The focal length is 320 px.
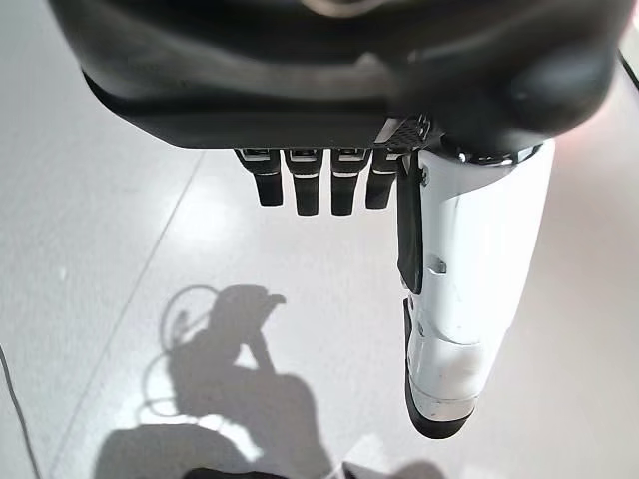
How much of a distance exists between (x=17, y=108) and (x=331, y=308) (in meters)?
0.698

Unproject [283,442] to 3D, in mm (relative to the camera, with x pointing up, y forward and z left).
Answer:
(-323, 500, 70)

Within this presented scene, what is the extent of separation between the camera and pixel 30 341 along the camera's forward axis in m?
0.463

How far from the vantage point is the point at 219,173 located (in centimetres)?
65.0

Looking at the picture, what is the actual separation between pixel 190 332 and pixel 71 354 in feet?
0.531

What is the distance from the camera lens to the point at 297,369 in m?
0.546

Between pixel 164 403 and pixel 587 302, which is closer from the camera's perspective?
pixel 164 403

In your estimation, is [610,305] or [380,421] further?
[610,305]

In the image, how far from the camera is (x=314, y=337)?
57.5cm

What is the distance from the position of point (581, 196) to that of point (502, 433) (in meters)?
0.683

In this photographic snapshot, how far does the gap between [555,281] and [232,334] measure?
0.717 m

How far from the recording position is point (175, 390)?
0.487 metres

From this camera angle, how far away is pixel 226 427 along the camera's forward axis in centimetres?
48.7

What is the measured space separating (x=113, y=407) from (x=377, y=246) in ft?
1.705

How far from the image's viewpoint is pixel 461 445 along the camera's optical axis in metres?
0.563

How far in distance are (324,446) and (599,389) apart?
1.942ft

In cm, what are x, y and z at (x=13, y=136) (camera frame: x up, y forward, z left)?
(17.5, 57.6, 56.6)

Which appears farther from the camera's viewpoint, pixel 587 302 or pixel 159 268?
pixel 587 302

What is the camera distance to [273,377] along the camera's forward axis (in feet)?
1.741

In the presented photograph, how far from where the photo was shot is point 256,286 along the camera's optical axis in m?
0.581

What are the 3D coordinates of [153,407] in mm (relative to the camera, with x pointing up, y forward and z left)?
(-254, 472, 256)
